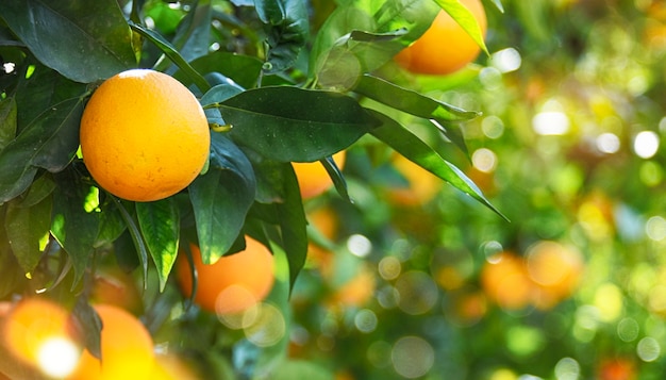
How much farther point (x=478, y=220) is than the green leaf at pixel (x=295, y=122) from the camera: 1.16 m.
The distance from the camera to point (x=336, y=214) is 1.74 m.
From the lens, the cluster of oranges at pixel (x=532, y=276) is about 1.94 m away.
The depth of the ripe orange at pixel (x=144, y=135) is 0.80 m.
